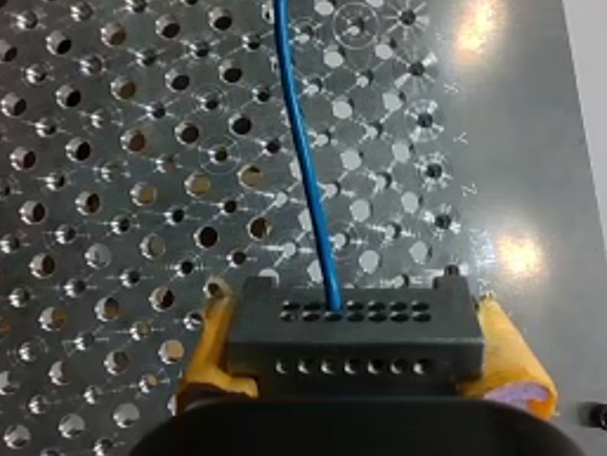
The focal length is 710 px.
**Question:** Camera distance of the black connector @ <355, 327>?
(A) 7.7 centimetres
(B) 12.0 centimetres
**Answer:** B

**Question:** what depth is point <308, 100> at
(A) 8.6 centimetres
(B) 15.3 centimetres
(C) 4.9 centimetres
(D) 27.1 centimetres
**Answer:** D

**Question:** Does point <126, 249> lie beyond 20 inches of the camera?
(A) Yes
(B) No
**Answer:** B

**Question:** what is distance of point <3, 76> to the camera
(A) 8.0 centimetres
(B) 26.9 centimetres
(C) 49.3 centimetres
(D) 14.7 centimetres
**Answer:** B

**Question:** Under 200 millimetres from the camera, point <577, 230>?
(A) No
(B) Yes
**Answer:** A

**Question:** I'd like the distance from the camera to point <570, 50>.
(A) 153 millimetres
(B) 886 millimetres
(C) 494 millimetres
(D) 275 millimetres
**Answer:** D

